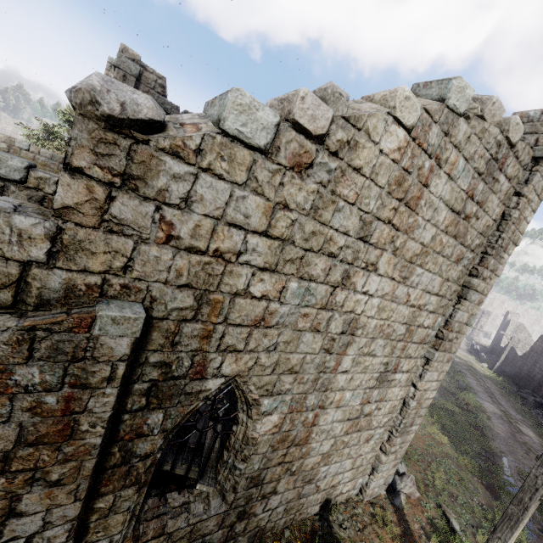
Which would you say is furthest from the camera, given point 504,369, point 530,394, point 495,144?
point 504,369

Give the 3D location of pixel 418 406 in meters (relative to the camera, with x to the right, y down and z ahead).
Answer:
(4.56, 4.19, 8.41)

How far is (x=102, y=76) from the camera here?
8.55ft

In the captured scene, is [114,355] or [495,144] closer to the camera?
[114,355]

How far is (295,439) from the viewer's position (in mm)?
6086

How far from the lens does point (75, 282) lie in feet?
9.19

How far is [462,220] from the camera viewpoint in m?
6.47

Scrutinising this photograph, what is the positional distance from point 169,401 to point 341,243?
368 centimetres

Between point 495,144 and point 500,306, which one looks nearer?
point 495,144

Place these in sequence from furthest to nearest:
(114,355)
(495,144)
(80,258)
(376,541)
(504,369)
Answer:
(504,369) > (376,541) > (495,144) > (114,355) > (80,258)

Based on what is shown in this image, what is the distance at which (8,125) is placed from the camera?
68.6 meters

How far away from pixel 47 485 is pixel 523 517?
848cm

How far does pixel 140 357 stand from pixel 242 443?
10.6ft

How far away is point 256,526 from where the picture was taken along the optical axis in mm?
6461

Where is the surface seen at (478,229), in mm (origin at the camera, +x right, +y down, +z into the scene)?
(5369, -1087, 7027)

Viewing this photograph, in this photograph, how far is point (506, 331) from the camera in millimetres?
39562

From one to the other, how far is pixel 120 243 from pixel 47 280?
739 millimetres

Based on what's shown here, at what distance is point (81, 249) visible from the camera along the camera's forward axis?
2.73 meters

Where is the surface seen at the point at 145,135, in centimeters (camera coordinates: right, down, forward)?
(-128, -139, 276)

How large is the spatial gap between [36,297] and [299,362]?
13.6ft

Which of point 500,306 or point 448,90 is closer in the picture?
point 448,90

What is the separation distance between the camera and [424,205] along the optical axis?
5.53 m

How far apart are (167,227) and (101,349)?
1.48 meters
